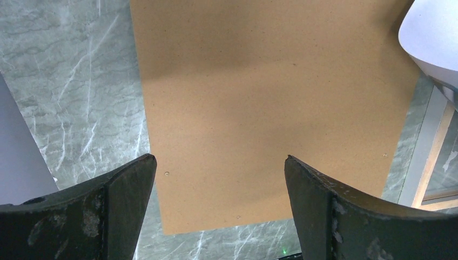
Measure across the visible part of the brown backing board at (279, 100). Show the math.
Physical span ~ 30.4 cm
Edges: (147, 117), (415, 84)
Span in pixels = sqrt((415 - 147)**2 + (117 - 84)**2) = 270 px
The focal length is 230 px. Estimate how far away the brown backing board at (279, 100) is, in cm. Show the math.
Distance from the camera = focal length * physical span / span in pixels = 230 * 30.4 / 270 = 25.9 cm
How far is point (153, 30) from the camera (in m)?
0.204
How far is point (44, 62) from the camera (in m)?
0.201
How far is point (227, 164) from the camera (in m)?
0.269
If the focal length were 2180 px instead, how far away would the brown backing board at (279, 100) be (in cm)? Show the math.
Distance from the camera = focal length * physical span / span in pixels = 2180 * 30.4 / 270 = 245.5 cm
